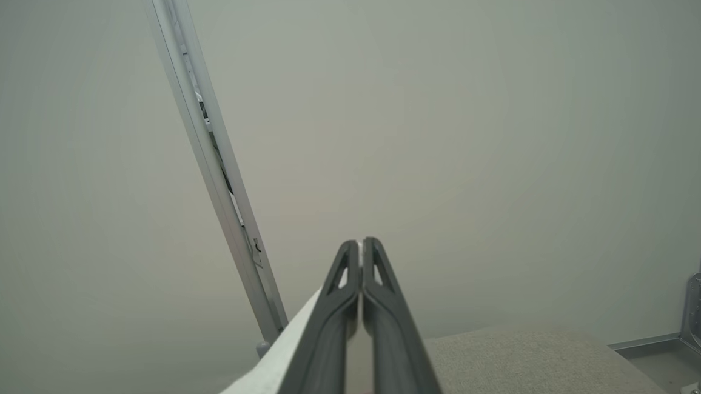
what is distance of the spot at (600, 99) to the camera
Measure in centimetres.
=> The camera is 55.7 cm from the spot at (600, 99).
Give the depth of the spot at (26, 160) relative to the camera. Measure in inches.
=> Roughly 24.5 in from the viewpoint.
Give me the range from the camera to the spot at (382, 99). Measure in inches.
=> It's 22.8 in away.
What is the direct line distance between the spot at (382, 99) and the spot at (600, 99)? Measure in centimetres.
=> Approximately 41.9 cm.
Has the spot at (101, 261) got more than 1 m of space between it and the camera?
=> no
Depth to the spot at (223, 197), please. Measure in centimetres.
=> I'd estimate 64.0 cm.
